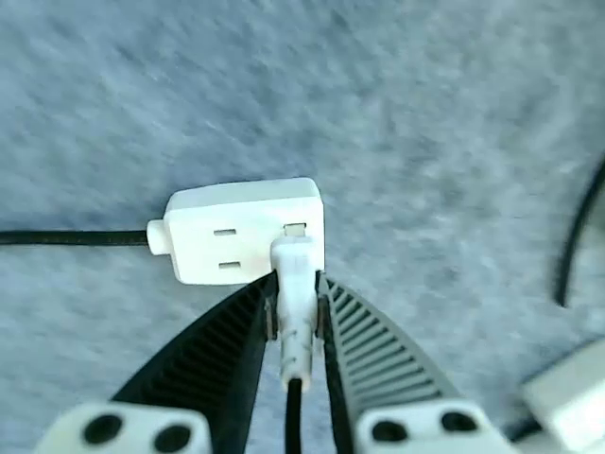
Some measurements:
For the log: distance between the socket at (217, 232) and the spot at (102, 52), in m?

Just about 0.070 metres.

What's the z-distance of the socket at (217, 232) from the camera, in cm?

15.5 centimetres, roughly.

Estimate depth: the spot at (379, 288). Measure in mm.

The camera is 190 millimetres from the spot at (379, 288).

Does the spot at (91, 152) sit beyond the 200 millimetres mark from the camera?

No

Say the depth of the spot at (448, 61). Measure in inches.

It's roughly 6.0 inches from the lens.

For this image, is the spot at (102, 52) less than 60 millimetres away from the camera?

No

